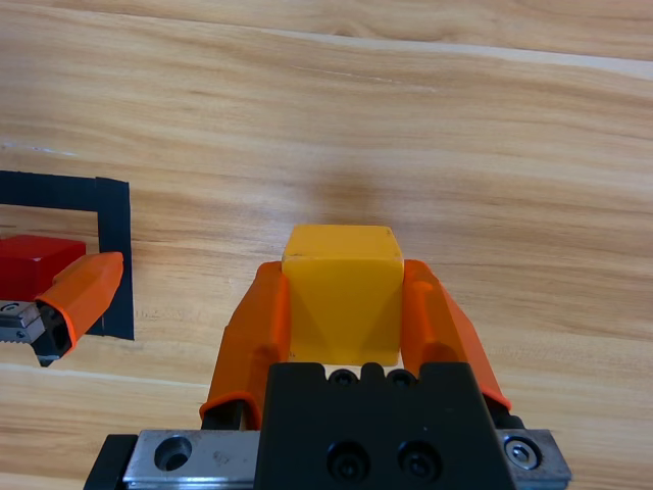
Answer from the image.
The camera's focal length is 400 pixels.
Pick the farther one: the yellow cube near (340, 292) or the spot at pixel (646, 211). The spot at pixel (646, 211) is the farther one.
Give the depth of the spot at pixel (609, 108) relative to the camera. It's about 0.212 meters away.
Compute the depth of the spot at pixel (614, 139) in camera coordinates. Close to 0.216 meters.
Please estimate how far the yellow cube near (340, 292) lies from the spot at pixel (646, 211). It's about 0.204 meters.
How far from the camera would you say the spot at pixel (324, 353) is? I'd estimate 0.144 meters.
